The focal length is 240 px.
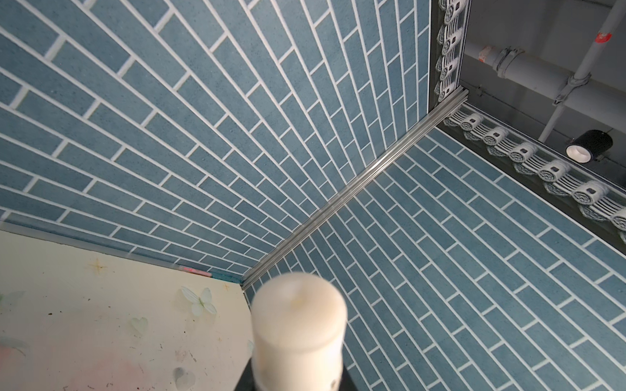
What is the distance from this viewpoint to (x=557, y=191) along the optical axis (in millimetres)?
652

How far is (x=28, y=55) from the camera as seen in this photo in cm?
29.7

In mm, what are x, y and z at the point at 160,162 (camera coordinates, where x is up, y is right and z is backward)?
(58, -299, -462)

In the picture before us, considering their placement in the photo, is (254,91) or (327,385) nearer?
(327,385)

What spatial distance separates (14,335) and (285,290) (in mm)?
473

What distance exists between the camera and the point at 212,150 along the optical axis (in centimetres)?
50.6

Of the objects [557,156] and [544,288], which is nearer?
[544,288]

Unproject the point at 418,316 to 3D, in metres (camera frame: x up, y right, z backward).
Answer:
(-0.303, 0.278, -0.647)

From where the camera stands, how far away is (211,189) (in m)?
0.563

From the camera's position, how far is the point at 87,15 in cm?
30.9

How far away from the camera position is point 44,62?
0.307 metres

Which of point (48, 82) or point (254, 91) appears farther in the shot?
point (254, 91)

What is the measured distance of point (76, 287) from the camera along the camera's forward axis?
37.9cm

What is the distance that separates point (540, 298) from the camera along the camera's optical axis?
0.578m

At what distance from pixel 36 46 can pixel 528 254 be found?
3.161ft

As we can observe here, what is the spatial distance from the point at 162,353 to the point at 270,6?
1.990 feet

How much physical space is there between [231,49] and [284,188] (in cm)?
35.0
